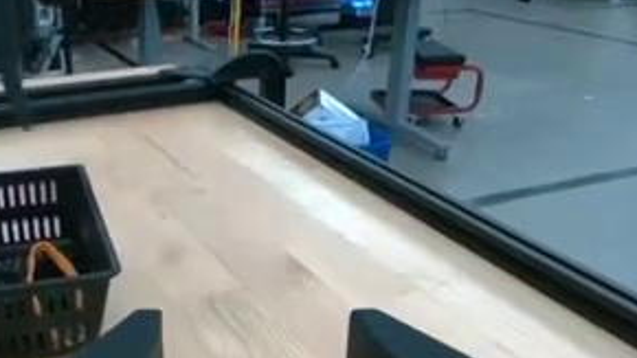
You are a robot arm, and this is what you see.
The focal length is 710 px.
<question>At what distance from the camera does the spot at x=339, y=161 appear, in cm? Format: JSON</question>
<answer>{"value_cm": 63.6}</answer>
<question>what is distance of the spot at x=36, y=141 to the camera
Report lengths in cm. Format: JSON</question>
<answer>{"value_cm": 65.6}</answer>
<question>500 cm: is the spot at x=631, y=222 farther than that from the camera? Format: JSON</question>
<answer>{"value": false}</answer>
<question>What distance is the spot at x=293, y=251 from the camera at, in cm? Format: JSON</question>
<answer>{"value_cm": 48.9}</answer>
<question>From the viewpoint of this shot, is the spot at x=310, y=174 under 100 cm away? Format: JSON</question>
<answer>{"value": true}</answer>
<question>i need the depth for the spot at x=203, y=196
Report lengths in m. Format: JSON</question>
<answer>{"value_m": 0.563}</answer>
